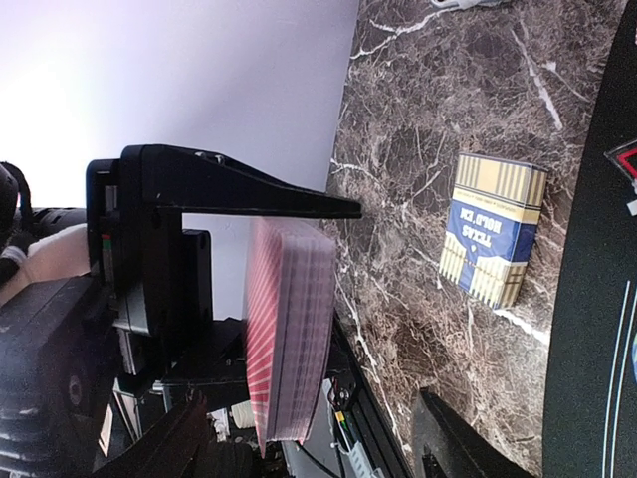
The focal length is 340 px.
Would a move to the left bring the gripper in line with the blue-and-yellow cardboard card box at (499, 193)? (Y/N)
N

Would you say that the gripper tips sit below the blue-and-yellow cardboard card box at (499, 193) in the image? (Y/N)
Y

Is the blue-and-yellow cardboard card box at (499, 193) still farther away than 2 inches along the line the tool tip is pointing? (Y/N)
Y

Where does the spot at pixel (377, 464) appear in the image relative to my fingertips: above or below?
below

